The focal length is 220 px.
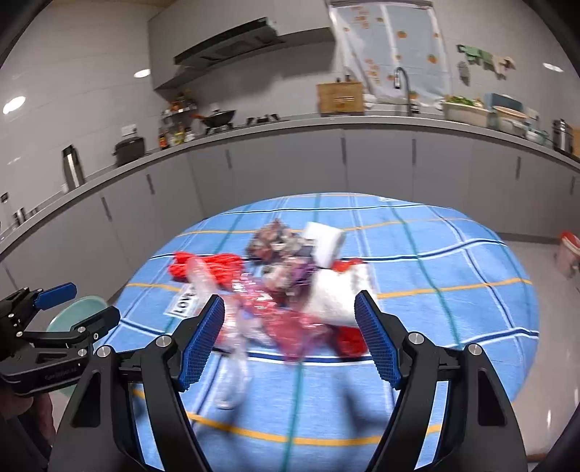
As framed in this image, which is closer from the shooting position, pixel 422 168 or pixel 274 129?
pixel 422 168

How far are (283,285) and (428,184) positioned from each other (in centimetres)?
133.2

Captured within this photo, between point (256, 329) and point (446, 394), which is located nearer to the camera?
point (446, 394)

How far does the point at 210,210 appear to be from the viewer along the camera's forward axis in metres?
1.869

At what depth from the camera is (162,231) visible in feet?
4.914

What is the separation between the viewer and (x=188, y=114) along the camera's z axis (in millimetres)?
1977

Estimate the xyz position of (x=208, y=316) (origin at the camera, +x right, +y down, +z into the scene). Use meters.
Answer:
(-0.036, 0.036, 0.095)

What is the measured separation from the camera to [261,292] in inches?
9.14

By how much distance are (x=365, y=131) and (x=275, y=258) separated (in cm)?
116.0

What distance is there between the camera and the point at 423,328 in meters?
0.179

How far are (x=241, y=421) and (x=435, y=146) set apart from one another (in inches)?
56.78

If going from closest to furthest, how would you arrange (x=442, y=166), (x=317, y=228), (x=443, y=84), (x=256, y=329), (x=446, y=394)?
(x=446, y=394) → (x=256, y=329) → (x=317, y=228) → (x=442, y=166) → (x=443, y=84)

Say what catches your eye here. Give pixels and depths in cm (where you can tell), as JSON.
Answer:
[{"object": "dark patterned wrapper", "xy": [272, 240]}, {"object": "wooden box", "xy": [340, 97], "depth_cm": 144.1}, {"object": "white bubbly sheet", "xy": [337, 294], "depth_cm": 17.3}, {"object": "long countertop", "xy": [399, 123], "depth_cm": 104.5}, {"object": "wok", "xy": [218, 118], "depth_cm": 159.2}, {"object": "white packet", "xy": [324, 241], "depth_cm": 26.7}]

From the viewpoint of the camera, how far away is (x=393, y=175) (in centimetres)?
121.6

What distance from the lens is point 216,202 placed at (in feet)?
5.908

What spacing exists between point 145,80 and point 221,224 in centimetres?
227.5

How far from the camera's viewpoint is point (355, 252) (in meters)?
0.316

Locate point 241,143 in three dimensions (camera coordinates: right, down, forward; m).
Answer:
(-0.320, -0.664, 1.446)
